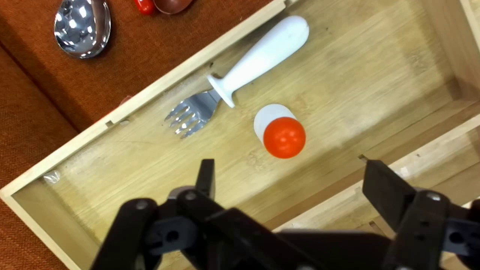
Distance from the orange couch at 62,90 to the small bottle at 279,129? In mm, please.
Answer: Best guess: 324 mm.
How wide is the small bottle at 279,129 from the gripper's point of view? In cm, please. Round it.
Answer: Somewhere near 3 cm.
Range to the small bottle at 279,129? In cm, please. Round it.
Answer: About 18 cm.
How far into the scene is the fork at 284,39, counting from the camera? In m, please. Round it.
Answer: Its depth is about 0.20 m.
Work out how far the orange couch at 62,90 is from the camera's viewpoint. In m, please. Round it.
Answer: Around 0.36 m.
